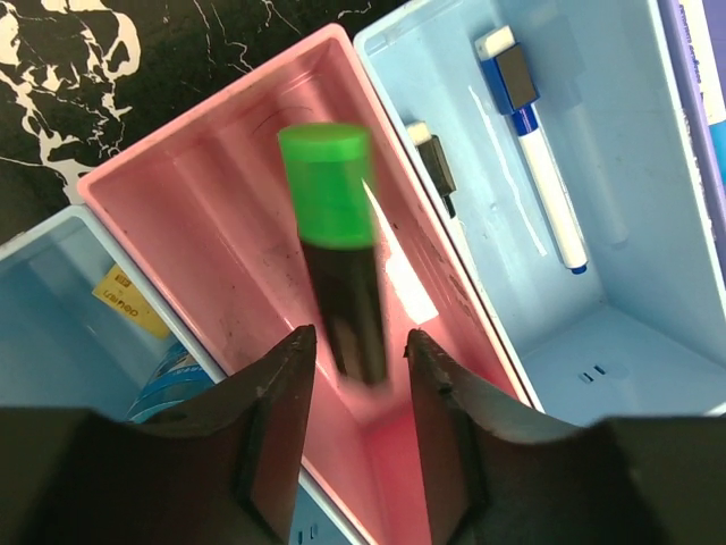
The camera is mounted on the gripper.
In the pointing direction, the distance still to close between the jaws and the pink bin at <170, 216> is 1 inch.
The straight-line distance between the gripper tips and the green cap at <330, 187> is 2 inches.
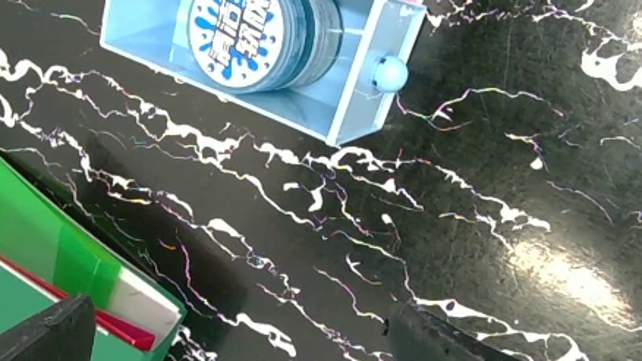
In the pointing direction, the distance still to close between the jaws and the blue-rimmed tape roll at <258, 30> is 7 inches.
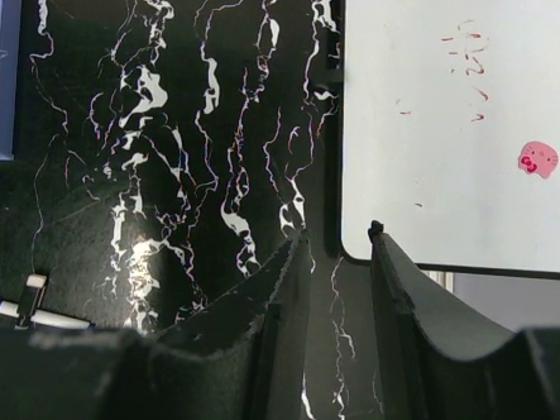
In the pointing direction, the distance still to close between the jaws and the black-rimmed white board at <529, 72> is 9 inches.
